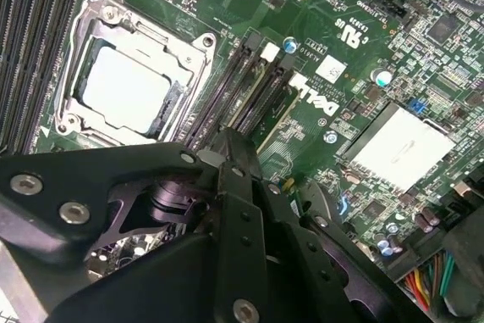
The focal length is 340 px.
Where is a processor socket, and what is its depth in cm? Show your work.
Location: (133, 81)
Endpoints: (70, 50), (203, 84)
Apparent size = √((203 − 70)² + (84 − 50)²) = 137 px
True size ≈ 7.7 cm
Distance = focal length × true size ÷ apparent size = 340 × 7.7 ÷ 137 = 19.1 cm
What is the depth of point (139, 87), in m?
0.192
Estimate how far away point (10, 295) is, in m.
0.070
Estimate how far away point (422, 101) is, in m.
0.191
